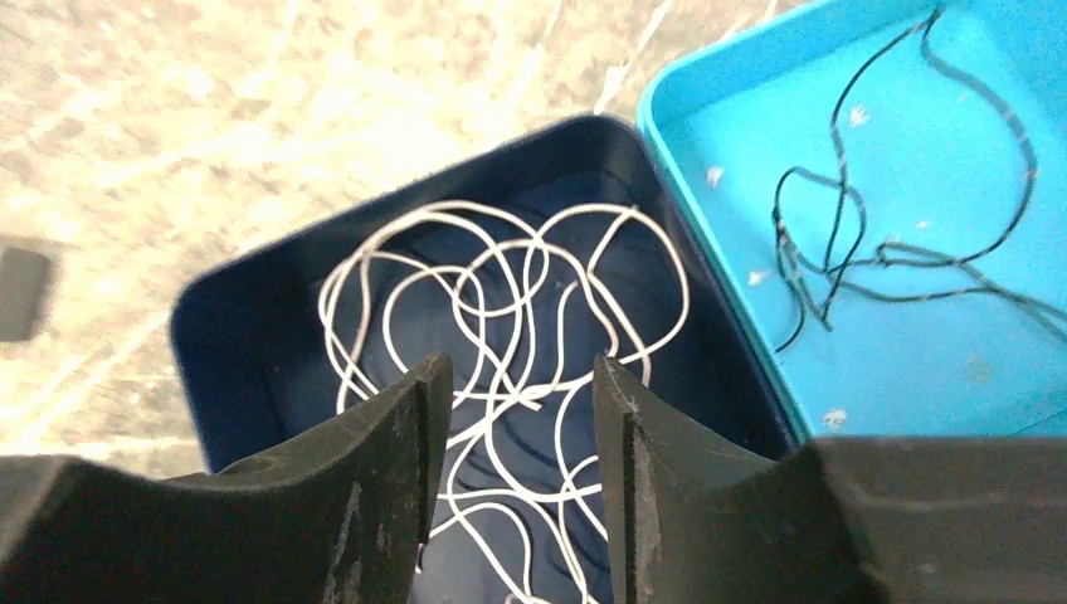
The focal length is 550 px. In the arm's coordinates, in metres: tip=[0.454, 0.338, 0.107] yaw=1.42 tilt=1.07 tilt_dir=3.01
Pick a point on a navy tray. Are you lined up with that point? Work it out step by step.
Navy tray: pixel (245, 332)
Going straight down, the gripper lands at: (541, 383)
Offset right in the picture ~ -0.127 m
Offset up in the picture ~ 0.021 m
Picture right, in the arm's axes = (cos(yaw), sin(yaw)) = (cos(1.42), sin(1.42)) = (0.150, 0.989)
Picture up, in the arm's axes = (-sin(yaw), cos(yaw)) = (-0.989, 0.150)
Move = offset right * picture right + offset up * picture up = -0.127 * (0.150, 0.989) + 0.021 * (-0.989, 0.150) = (-0.040, -0.122) m
Target = tip + move = (0.454, 0.338) + (-0.040, -0.122) = (0.414, 0.216) m
Distance to move = sqrt((-0.040)**2 + (-0.122)**2) = 0.128 m
Lined up (within 0.02 m)? 0.128 >= 0.02, so no
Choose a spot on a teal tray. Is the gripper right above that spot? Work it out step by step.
Teal tray: pixel (946, 365)
Going straight down, the gripper lands at: (541, 383)
Offset right in the picture ~ 0.172 m
Offset up in the picture ~ 0.006 m
Picture right, in the arm's axes = (cos(yaw), sin(yaw)) = (cos(1.42), sin(1.42)) = (0.150, 0.989)
Picture up, in the arm's axes = (-sin(yaw), cos(yaw)) = (-0.989, 0.150)
Move = offset right * picture right + offset up * picture up = 0.172 * (0.150, 0.989) + 0.006 * (-0.989, 0.150) = (0.020, 0.171) m
Target = tip + move = (0.454, 0.338) + (0.020, 0.171) = (0.474, 0.509) m
Distance to move = sqrt(0.020**2 + 0.171**2) = 0.172 m
Lined up (within 0.02 m)? 0.172 >= 0.02, so no
